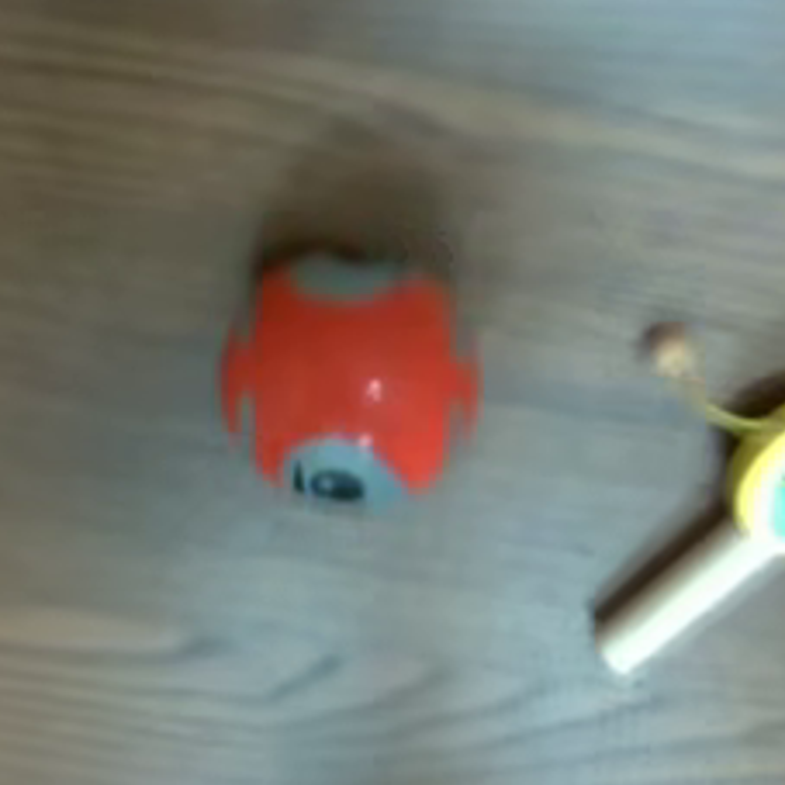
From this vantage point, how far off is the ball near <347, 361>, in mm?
227 mm
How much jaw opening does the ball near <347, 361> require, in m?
0.054 m
